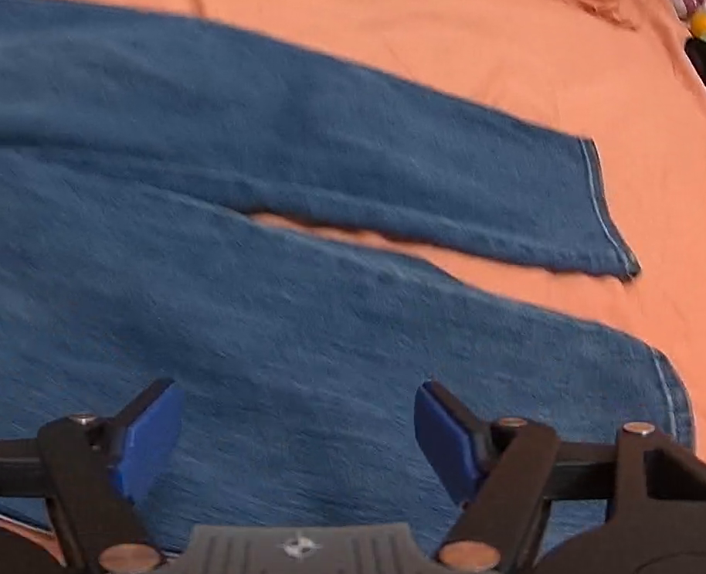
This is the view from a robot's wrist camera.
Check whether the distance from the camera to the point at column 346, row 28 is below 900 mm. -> yep
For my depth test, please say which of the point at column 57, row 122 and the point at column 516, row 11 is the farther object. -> the point at column 516, row 11
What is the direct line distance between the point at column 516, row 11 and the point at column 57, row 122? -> 607 mm
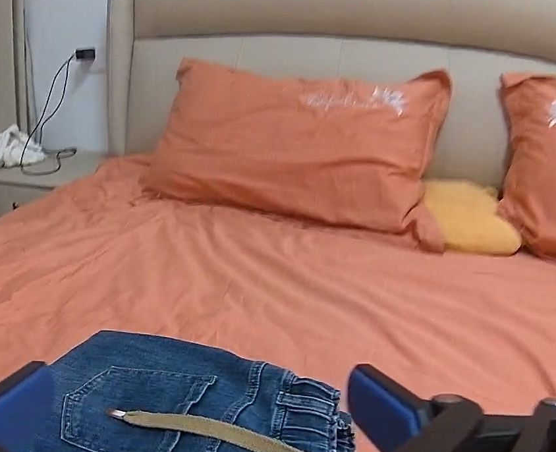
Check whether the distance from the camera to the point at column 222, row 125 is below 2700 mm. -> yep
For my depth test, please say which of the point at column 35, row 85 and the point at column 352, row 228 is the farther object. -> the point at column 35, row 85
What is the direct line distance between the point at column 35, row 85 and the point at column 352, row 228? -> 1532 mm
